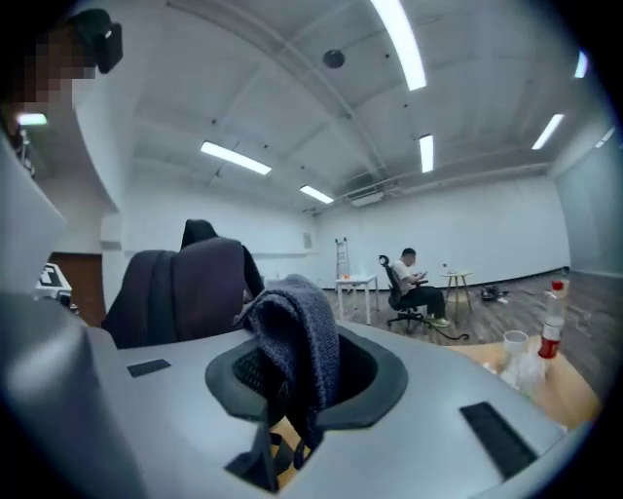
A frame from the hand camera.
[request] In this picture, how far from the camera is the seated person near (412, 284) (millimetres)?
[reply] The depth of the seated person near (412, 284) is 1694mm.
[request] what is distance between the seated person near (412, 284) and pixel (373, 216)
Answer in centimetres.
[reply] The distance of the seated person near (412, 284) from pixel (373, 216) is about 312.9cm.
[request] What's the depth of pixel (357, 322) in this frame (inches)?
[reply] The range from the camera to pixel (357, 322) is 95.1in.
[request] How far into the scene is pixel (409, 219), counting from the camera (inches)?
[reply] From where the picture was taken, pixel (409, 219) is about 143.7in away.
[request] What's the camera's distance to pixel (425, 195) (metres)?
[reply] The distance between the lens and pixel (425, 195) is 3.327m.
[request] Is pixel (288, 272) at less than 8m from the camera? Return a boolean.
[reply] True
